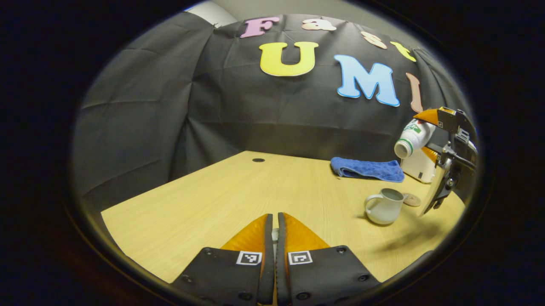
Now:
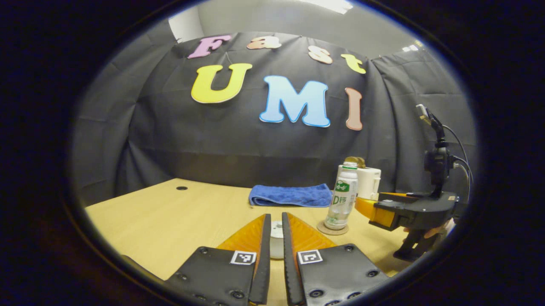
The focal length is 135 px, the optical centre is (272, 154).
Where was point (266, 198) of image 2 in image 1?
[352, 169]
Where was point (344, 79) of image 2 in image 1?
[402, 65]
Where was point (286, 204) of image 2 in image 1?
[368, 177]
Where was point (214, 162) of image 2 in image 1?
[293, 133]
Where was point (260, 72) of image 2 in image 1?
[327, 51]
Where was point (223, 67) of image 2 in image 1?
[288, 44]
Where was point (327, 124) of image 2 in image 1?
[397, 104]
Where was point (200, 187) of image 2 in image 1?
[277, 159]
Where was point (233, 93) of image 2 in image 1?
[307, 67]
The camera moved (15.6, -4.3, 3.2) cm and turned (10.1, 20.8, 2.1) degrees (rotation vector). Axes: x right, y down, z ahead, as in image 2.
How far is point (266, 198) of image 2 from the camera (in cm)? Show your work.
Same point in image 1: (352, 169)
Lens distortion: too large to triangulate
Depth by eye ~ 48.2 cm
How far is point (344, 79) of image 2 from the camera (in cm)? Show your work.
Same point in image 1: (402, 65)
Lens distortion: too large to triangulate
Depth by eye ~ 69.4 cm
